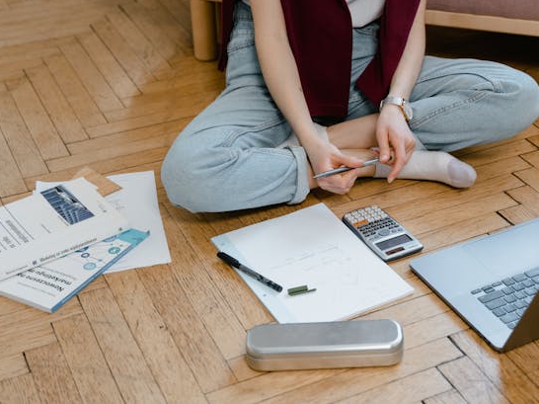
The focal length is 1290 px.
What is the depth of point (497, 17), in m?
2.581
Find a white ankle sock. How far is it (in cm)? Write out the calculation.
Pixel: (433, 169)
Edge pixels: (376, 165), (476, 172)
Size in the image = sqrt((476 - 376)^2 + (172 - 165)^2) = 100 px
Actual size: about 17.7 cm
Distance from the camera = focal length * actual size / size in the image = 1290 * 17.7 / 100 = 228.3 cm
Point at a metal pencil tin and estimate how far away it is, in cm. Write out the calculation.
Pixel: (323, 345)
Edge pixels: (246, 349), (402, 341)
Size in the image = sqrt((402 - 246)^2 + (349 - 341)^2) = 156 px
Actual size: about 22.7 cm
Distance from the camera = focal length * actual size / size in the image = 1290 * 22.7 / 156 = 187.7 cm
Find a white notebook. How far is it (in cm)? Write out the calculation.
Pixel: (313, 267)
Edge pixels: (214, 237), (410, 292)
Size in the image = sqrt((410 - 214)^2 + (292 - 237)^2) = 204 px
Actual size: about 32.6 cm
Distance from the camera = focal length * actual size / size in the image = 1290 * 32.6 / 204 = 206.1 cm
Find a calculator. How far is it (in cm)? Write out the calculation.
Pixel: (381, 233)
Edge pixels: (346, 213), (415, 252)
Size in the image = sqrt((415 - 346)^2 + (252 - 213)^2) = 79 px
Actual size: about 13.0 cm
Distance from the camera = focal length * actual size / size in the image = 1290 * 13.0 / 79 = 212.3 cm
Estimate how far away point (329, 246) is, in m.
2.102
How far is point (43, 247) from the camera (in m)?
2.061
